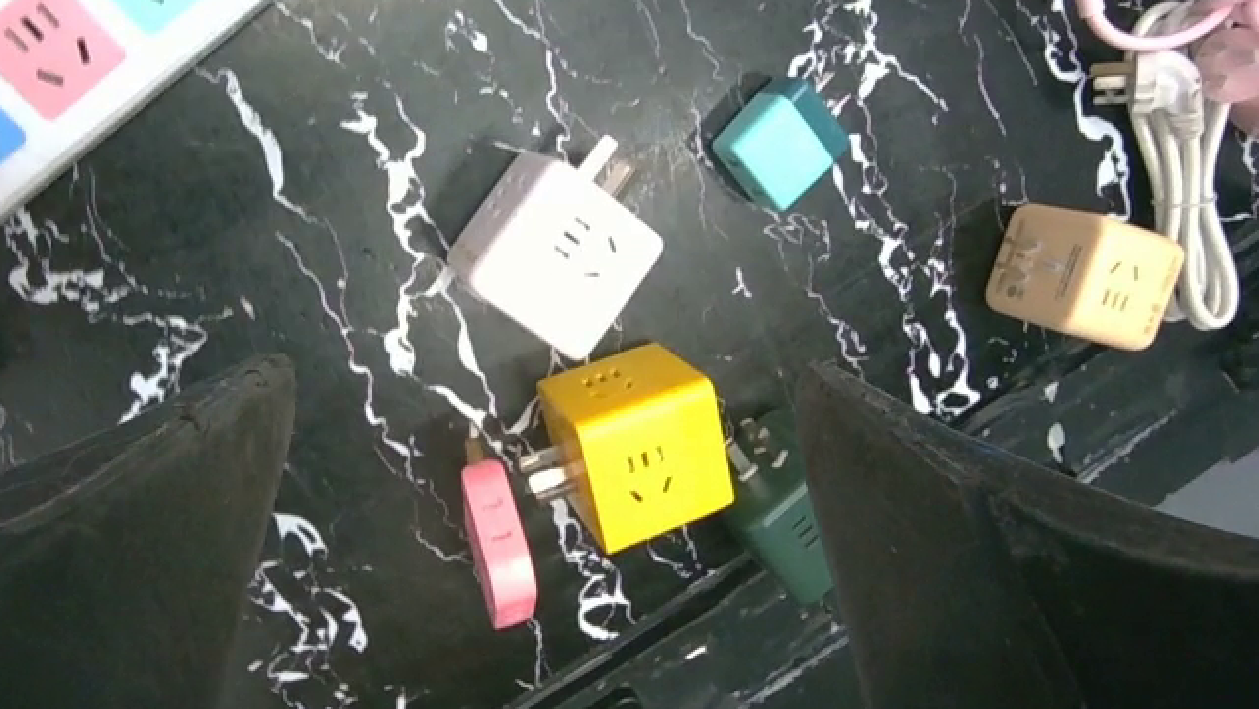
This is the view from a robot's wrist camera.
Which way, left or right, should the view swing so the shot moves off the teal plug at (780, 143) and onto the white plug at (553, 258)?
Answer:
left
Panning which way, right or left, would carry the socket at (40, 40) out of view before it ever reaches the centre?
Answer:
right
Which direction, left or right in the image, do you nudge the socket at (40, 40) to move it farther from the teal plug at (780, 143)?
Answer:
left
